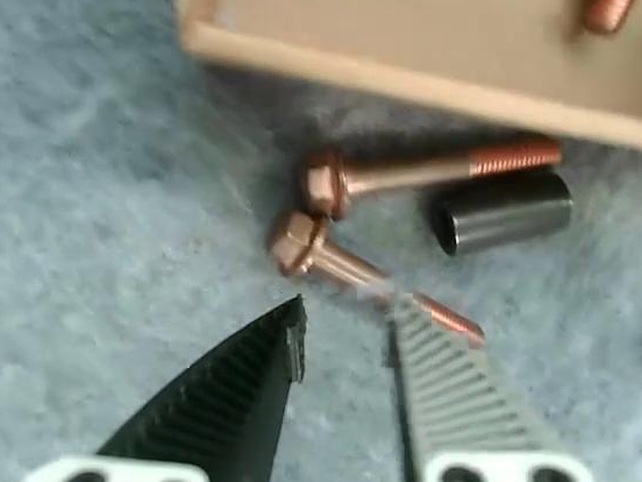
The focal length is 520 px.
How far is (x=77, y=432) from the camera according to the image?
0.521 feet

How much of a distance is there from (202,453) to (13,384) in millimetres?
97

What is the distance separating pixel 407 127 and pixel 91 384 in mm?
120

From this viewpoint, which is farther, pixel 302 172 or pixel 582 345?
pixel 582 345

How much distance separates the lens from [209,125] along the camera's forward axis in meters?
0.144

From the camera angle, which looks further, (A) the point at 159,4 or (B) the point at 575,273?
(B) the point at 575,273

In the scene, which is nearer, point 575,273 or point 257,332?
point 257,332

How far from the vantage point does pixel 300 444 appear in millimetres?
172

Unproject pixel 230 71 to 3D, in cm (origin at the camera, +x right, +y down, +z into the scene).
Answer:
(-2.4, -4.6, 14.1)

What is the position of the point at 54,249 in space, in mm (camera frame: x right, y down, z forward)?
(-73, 2, 145)

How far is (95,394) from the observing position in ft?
0.514

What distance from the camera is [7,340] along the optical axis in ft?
0.489

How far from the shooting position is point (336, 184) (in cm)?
14.0

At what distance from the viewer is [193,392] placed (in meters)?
0.099

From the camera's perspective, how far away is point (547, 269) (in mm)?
171

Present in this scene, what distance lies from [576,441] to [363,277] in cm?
10.5

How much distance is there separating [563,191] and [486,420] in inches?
3.54
